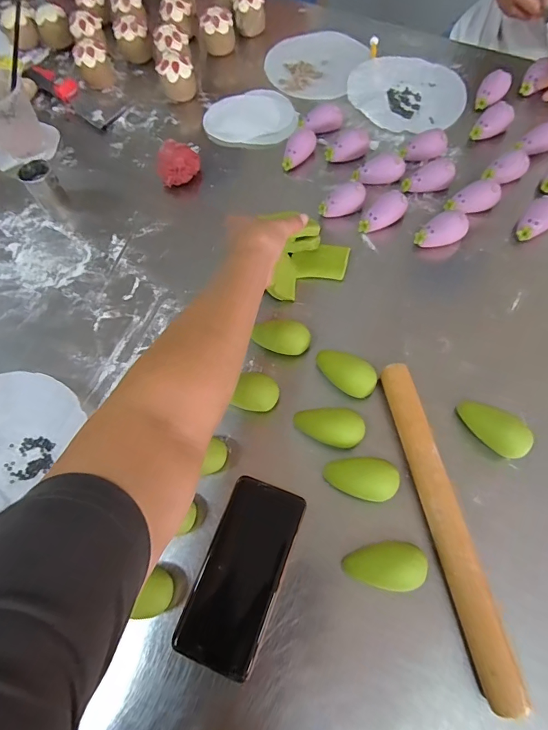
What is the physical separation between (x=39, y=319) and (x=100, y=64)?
1.589ft

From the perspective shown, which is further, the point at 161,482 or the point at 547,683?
the point at 547,683

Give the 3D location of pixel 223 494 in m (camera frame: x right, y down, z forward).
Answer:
(-0.052, 0.134, 0.420)

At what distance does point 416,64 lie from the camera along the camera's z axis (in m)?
0.698

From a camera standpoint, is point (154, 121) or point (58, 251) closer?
point (58, 251)

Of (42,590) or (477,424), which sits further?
(477,424)

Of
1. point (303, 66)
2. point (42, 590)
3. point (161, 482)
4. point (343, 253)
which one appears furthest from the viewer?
point (303, 66)

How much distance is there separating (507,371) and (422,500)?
0.191 m

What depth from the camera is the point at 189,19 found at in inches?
29.88

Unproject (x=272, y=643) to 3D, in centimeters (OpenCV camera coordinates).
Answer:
(-0.1, 24.4, 35.6)

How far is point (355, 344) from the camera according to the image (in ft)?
1.618

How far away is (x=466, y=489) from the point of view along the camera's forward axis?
40.7cm

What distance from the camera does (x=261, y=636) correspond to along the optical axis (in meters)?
0.356

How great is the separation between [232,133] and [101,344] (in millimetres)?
417

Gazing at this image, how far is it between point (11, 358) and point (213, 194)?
1.176ft

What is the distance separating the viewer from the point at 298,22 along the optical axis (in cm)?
83.8

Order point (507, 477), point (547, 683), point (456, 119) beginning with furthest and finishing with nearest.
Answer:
point (456, 119)
point (507, 477)
point (547, 683)

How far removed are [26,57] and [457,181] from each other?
32.50 inches

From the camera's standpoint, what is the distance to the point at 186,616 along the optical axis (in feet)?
1.197

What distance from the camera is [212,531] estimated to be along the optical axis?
0.405m

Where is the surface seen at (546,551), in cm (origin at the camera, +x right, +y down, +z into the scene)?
(24.9, 17.0, 37.1)

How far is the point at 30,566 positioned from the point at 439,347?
44.3 cm

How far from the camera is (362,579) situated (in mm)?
372
